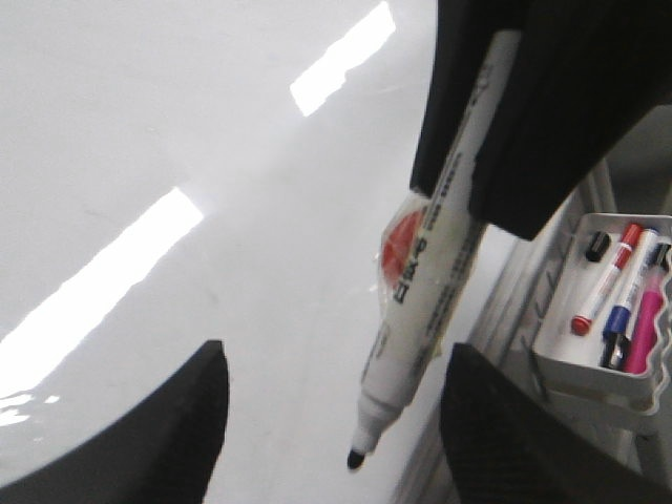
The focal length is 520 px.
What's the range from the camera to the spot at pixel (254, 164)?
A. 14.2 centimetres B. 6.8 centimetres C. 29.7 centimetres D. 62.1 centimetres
C
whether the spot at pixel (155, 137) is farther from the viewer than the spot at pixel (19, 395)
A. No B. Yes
B
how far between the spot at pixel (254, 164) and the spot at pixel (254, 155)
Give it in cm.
0.6 centimetres.
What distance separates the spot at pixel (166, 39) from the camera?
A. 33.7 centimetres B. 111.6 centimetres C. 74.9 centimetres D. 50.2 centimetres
A
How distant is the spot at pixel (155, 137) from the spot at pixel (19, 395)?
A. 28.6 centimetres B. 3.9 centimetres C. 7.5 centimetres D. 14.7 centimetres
D
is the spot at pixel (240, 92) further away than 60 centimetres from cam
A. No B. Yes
A
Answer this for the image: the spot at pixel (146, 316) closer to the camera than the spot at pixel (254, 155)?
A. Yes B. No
A
